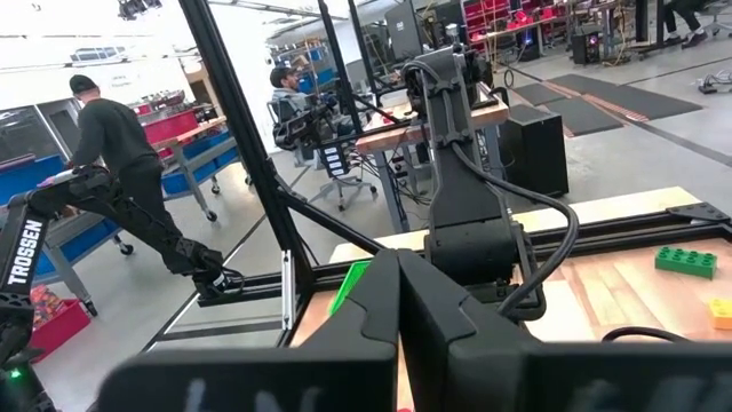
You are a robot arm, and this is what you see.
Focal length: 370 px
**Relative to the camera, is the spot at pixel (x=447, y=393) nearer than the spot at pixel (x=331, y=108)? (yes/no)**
yes

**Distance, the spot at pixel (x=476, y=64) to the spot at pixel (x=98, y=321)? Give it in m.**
~3.41 m

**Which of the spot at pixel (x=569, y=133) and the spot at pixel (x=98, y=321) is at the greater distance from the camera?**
the spot at pixel (x=569, y=133)

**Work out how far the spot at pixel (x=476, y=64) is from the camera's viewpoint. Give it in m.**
~0.37 m

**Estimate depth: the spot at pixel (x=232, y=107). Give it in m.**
~0.64 m

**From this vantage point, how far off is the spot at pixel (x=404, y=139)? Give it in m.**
~1.94 m

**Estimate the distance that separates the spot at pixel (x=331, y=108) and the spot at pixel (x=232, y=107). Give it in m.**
~1.66 m

